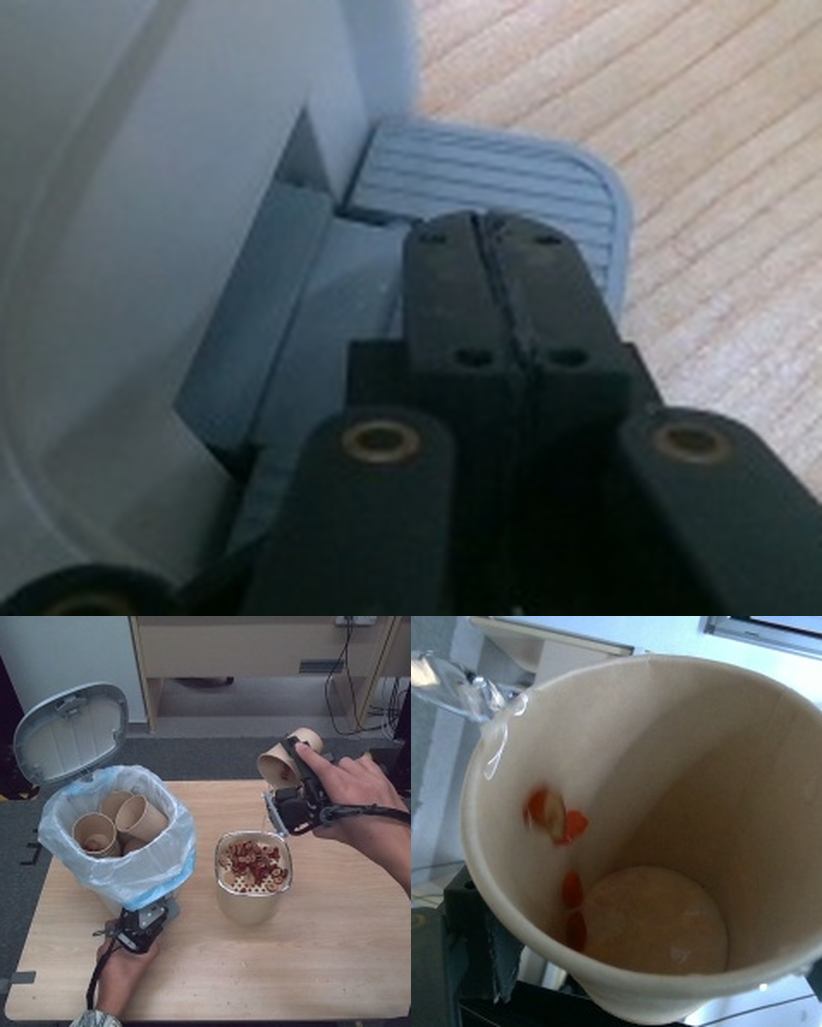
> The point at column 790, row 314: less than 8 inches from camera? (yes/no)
yes
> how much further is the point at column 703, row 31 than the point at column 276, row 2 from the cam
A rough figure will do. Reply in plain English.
Along the optical axis, the point at column 703, row 31 lies beyond the point at column 276, row 2 by 2 inches.
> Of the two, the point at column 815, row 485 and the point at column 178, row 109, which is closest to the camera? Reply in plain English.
In the depth comparison of the point at column 815, row 485 and the point at column 178, row 109, the closer one is the point at column 178, row 109.
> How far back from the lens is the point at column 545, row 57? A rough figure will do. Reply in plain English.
The range from the camera to the point at column 545, row 57 is 6 inches.
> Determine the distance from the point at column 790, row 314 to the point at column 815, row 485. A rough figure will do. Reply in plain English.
The point at column 790, row 314 and the point at column 815, row 485 sit about 1 inch from each other.
